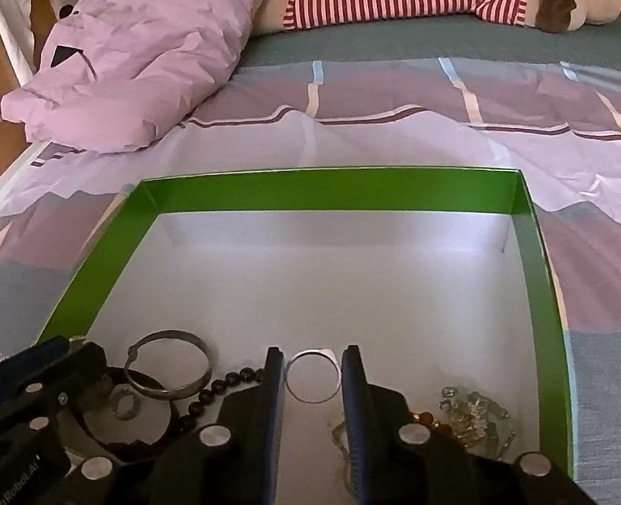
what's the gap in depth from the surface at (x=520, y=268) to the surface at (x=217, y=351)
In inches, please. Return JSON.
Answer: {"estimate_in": 1.6}
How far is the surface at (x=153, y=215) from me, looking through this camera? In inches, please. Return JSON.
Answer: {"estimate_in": 12.0}
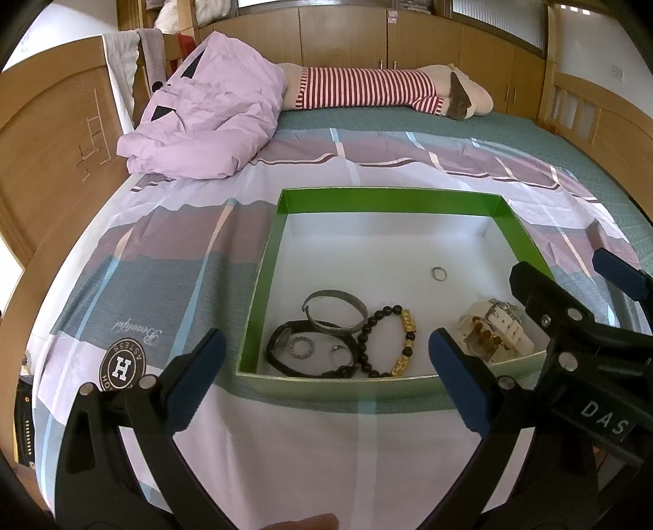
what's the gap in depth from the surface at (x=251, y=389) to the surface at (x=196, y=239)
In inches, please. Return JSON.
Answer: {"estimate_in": 5.5}
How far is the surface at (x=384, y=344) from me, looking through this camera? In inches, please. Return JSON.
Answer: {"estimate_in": 8.6}
